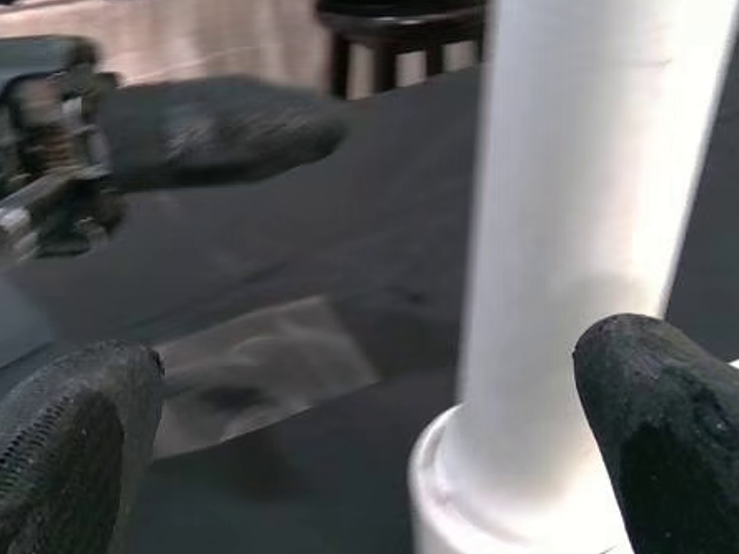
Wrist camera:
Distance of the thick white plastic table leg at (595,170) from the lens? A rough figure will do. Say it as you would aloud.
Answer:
one hundred twenty-nine millimetres
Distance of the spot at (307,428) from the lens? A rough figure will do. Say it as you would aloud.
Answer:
two hundred forty-five millimetres
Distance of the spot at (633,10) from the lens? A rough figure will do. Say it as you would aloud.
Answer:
one hundred seventeen millimetres
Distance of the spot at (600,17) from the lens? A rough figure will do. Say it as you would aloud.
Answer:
one hundred eighteen millimetres
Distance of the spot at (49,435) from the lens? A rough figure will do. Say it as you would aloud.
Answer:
sixty-seven millimetres
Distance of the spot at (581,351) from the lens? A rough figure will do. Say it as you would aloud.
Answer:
one hundred four millimetres
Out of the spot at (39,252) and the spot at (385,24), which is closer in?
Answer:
the spot at (39,252)
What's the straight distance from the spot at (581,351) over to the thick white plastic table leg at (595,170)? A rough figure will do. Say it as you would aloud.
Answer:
forty-one millimetres
